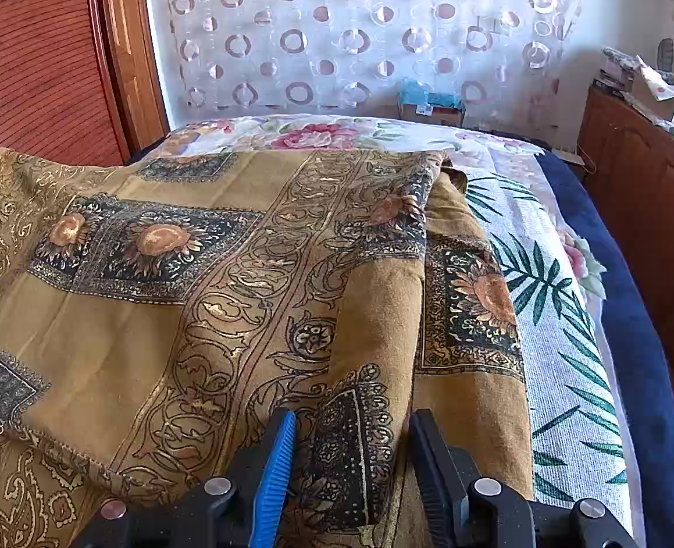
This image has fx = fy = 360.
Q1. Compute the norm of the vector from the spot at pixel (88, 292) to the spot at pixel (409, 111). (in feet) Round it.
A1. Somewhere around 5 feet.

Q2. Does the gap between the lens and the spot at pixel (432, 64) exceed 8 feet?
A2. No

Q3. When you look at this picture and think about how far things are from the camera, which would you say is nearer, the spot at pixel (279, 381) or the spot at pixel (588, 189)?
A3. The spot at pixel (279, 381) is nearer the lens.

